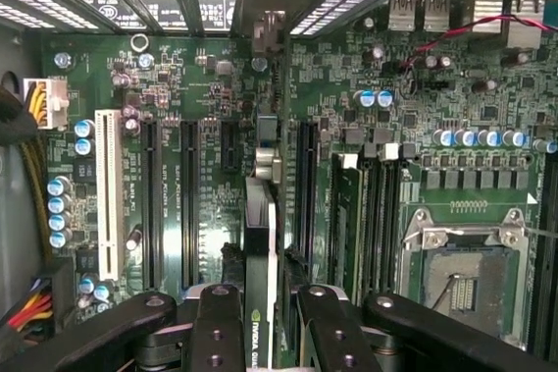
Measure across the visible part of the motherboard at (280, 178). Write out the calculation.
True size: about 27.4 cm
Edge pixels: (48, 168), (541, 190)
Size in pixels = sqrt((541 - 48)^2 + (190 - 168)^2) = 493 px
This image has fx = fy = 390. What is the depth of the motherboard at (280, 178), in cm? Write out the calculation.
Distance = focal length * true size / size in pixels = 390 * 27.4 / 493 = 21.7 cm
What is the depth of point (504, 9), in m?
0.179
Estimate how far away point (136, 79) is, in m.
0.198
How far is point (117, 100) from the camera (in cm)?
19.9
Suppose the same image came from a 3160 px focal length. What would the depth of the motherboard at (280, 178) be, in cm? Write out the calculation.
Distance = focal length * true size / size in pixels = 3160 * 27.4 / 493 = 175.6 cm
